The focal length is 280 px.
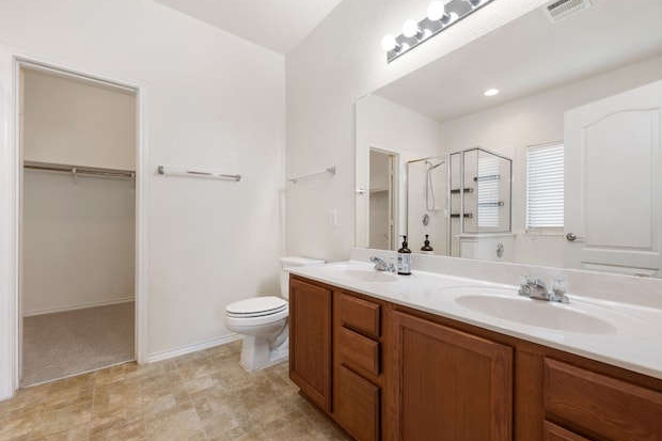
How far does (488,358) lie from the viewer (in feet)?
2.54

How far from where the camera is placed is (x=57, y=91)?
3.05 m

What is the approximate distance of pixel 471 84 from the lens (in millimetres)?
1386

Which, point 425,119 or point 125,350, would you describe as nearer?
point 425,119

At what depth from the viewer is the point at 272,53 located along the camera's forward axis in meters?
2.78

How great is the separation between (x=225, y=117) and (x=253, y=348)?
1.95 meters

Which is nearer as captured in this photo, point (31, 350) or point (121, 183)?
point (31, 350)

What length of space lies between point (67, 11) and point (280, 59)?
62.7 inches

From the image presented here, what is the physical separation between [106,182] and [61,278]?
121 centimetres

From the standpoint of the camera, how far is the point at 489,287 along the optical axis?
1.18m

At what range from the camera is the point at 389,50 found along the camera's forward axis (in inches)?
68.2

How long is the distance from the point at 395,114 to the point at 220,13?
68.6 inches

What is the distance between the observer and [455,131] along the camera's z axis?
1.44 meters

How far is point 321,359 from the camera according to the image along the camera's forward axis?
1.42 meters

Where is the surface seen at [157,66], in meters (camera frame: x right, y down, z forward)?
(-1.35, -1.20, 2.18)

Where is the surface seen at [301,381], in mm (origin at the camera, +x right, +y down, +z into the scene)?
(-165, 914, 1571)

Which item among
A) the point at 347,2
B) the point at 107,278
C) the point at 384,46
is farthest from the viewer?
the point at 107,278

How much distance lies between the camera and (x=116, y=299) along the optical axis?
3.56m

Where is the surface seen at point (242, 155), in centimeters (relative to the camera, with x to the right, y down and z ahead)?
(-82, -61, 260)

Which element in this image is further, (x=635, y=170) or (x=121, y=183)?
(x=121, y=183)

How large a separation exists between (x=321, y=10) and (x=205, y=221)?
6.47 ft

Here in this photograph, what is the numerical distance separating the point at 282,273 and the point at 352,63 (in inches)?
69.3

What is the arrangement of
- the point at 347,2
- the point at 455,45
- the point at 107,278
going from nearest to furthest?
the point at 455,45 → the point at 347,2 → the point at 107,278
